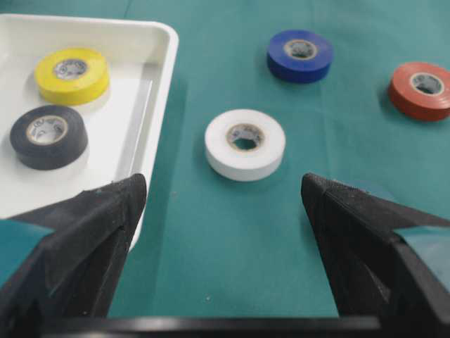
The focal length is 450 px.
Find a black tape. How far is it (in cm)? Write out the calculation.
Pixel: (44, 123)
Endpoints: (14, 149), (83, 125)
Apparent size = sqrt((83 - 14)^2 + (149 - 125)^2) = 73 px
True size: about 6.4 cm
Depth = focal length * true size / apparent size = 450 * 6.4 / 73 = 39.5 cm
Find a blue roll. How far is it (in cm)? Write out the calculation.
Pixel: (299, 54)
Endpoints: (267, 56), (332, 56)
Apparent size = 332 - 267 = 65 px
True size: about 7.4 cm
Depth = focal length * true size / apparent size = 450 * 7.4 / 65 = 51.2 cm
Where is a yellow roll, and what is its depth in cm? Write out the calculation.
Pixel: (71, 77)
Endpoints: (38, 85), (107, 68)
Apparent size = sqrt((107 - 38)^2 + (85 - 68)^2) = 71 px
True size: about 7.2 cm
Depth = focal length * true size / apparent size = 450 * 7.2 / 71 = 45.6 cm
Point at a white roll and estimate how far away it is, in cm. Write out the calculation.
Pixel: (244, 140)
Endpoints: (205, 145), (285, 145)
Apparent size = 285 - 205 = 80 px
True size: about 7.4 cm
Depth = focal length * true size / apparent size = 450 * 7.4 / 80 = 41.6 cm
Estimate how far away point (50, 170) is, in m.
0.414
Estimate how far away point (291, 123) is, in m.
0.462
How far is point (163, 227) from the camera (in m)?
0.382
